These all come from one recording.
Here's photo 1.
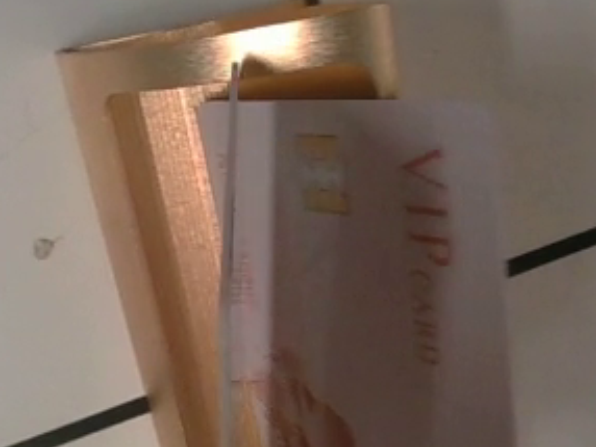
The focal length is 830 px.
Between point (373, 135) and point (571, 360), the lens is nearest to point (373, 135).
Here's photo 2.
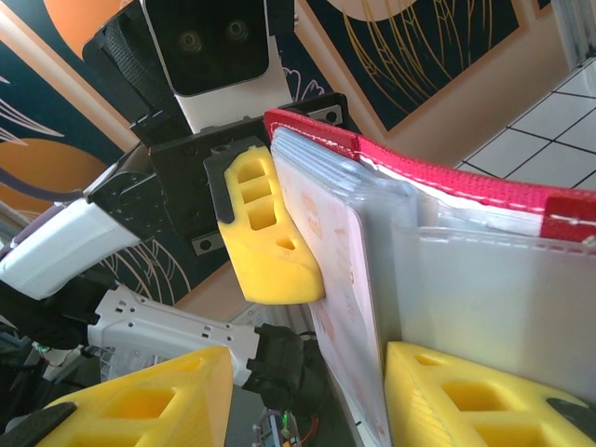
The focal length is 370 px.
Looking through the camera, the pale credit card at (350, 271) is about 8.6 centimeters away.
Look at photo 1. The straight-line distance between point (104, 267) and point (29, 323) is 1.8 centimeters.
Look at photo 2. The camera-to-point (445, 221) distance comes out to 6.4 centimeters.
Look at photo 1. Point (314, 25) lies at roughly 10.6 centimeters from the camera.
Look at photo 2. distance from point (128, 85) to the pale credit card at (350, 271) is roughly 19.8 centimeters
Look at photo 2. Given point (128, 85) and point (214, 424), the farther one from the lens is point (128, 85).
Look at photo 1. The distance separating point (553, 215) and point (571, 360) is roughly 3.4 centimeters.
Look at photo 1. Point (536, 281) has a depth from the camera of 17.3 centimeters.
